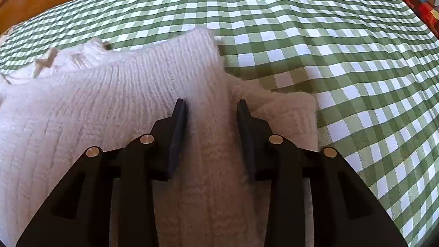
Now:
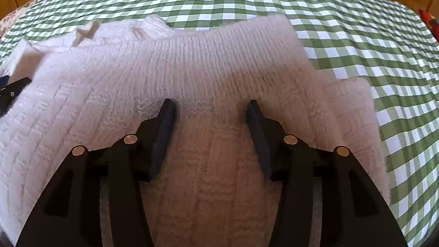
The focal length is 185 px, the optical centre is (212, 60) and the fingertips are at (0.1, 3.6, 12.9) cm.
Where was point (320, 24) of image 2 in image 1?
[267, 23]
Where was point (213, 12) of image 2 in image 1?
[151, 28]
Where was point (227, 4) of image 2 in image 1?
[167, 16]
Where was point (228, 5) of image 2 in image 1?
[167, 17]
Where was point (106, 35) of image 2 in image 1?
[59, 63]
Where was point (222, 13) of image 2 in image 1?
[159, 27]
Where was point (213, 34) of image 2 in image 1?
[139, 54]
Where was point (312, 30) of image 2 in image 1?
[254, 32]
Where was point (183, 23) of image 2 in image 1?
[122, 42]
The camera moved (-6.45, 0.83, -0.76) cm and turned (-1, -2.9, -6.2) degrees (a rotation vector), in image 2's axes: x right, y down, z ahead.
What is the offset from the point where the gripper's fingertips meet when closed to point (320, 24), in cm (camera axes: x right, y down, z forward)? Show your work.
Same point in image 1: (267, 23)
Lens distortion: too large to triangulate
Depth by eye ≈ 21.5 cm
Right of the camera ≈ 14.6 cm
Down from the camera ≈ -4.8 cm
Offset = (right, down, depth) − fingertips = (14.6, -4.8, 21.5) − (0.1, 3.6, 12.9) = (14.5, -8.4, 8.6) cm
Between the fingers? no
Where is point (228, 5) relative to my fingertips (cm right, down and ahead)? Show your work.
Same point in image 1: (167, 17)
Lens distortion: small
Corrected for the turn = (167, 17) rotated by (1, 2.9, 6.2) degrees = (182, 10)
Disparity in x = 182 − 228 = -46 px
Pixels from centre = 182 − 212 = -30 px
Depth = (focal length × move right − pixels from centre × move ahead) ÷ disparity = (185 × (-6.45) − (-30) × (-0.76)) ÷ (-46) = (-1193.25 − 22.8) ÷ (-46) = -1216.05 ÷ (-46) = 26.4 cm
Right of the camera ≈ 2.3 cm
Down from the camera ≈ -8.0 cm
Offset = (right, down, depth) − fingertips = (2.3, -8.0, 26.4) − (0.1, 3.6, 12.9) = (2.2, -11.6, 13.5) cm
Between the fingers? no
